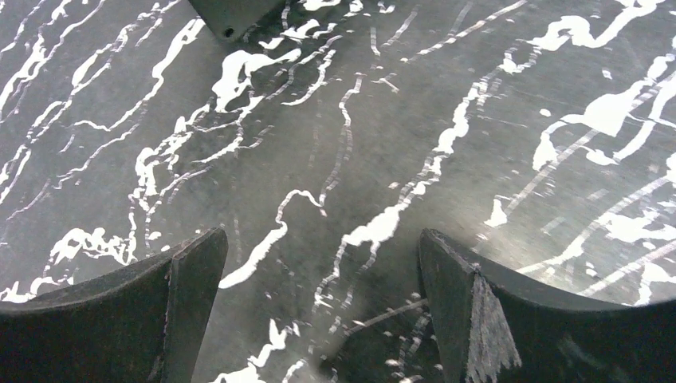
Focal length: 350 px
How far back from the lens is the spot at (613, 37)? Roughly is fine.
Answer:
6 inches
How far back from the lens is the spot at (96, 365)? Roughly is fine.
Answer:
3 inches
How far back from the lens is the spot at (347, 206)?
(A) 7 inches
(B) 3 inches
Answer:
A
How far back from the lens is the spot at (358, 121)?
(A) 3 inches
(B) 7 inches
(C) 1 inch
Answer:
B
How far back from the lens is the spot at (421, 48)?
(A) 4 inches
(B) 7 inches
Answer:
B
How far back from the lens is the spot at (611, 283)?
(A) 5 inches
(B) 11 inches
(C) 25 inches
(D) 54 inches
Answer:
A
